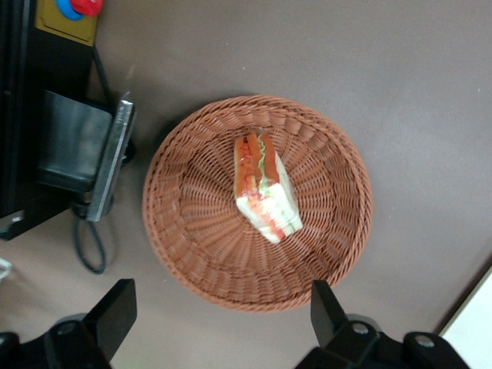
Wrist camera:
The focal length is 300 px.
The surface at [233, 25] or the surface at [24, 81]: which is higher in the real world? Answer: surface at [24, 81]
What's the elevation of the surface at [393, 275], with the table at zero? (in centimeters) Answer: 0.0
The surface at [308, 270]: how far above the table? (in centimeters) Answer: 3.1
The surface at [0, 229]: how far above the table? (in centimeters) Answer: 13.8
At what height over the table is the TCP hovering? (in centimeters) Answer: 27.2
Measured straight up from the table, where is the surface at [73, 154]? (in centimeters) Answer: 7.1
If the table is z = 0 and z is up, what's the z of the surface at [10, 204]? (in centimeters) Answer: 12.6
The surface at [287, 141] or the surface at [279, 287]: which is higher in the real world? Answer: surface at [279, 287]
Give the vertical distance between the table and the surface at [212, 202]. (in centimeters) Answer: 1.7
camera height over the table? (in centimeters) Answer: 41.4
